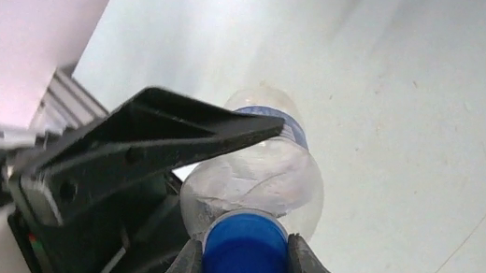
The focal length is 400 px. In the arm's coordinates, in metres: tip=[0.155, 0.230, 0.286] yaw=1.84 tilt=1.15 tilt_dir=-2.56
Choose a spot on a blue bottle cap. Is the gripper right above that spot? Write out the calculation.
Blue bottle cap: pixel (246, 261)
Spot straight below the gripper: (420, 255)
Gap right in the image ≈ 0.011 m (measured in the arm's xy plane; from this camera angle, the point appears left of the landing spot)
Gap up in the image ≈ -0.006 m
Image right, in the arm's axes = (cos(yaw), sin(yaw)) = (cos(1.84), sin(1.84)) = (-0.266, 0.964)
Image up, in the arm's axes = (-sin(yaw), cos(yaw)) = (-0.964, -0.266)
Move = gap right × image right + gap up × image up = 0.011 × (-0.266, 0.964) + (-0.006) × (-0.964, -0.266) = (0.003, 0.012) m
New position = tip + move = (0.155, 0.230) + (0.003, 0.012) = (0.158, 0.242) m
Distance to move = √(0.003² + 0.012²) = 0.012 m
Lined up (within 0.02 m)? 0.012 < 0.02, so yes
